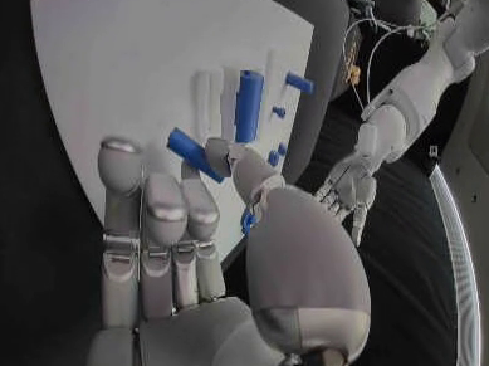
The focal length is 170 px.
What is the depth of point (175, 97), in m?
0.128
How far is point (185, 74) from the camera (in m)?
0.124
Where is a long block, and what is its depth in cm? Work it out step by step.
Location: (249, 106)
Edge pixels: (235, 105), (259, 108)
Apparent size = √((259 - 235)² + (108 - 105)²) = 24 px
True size ≈ 2.5 cm
Depth = focal length × true size / apparent size = 170 × 2.5 / 24 = 17.7 cm
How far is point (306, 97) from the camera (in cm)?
35.7
